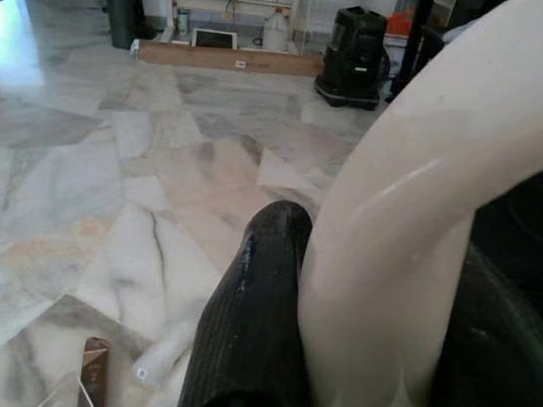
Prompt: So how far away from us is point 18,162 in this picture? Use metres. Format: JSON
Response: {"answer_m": 1.228}

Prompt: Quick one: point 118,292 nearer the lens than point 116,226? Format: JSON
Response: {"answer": true}

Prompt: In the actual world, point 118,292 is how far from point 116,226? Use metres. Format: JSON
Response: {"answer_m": 0.220}

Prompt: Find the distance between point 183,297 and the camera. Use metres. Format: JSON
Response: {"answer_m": 0.907}

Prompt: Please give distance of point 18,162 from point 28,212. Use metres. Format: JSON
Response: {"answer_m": 0.254}

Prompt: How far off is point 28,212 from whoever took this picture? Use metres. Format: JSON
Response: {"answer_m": 1.064}

